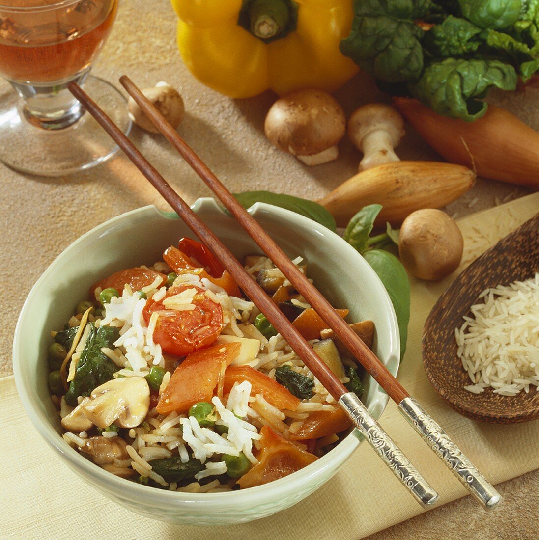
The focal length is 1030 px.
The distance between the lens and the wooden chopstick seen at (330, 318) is 0.36m.
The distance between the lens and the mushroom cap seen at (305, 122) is 0.51m.
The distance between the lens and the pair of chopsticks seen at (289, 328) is 0.35m.
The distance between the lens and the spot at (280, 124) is 0.51m.
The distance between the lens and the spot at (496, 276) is 0.45m.
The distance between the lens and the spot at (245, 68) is 0.54m.
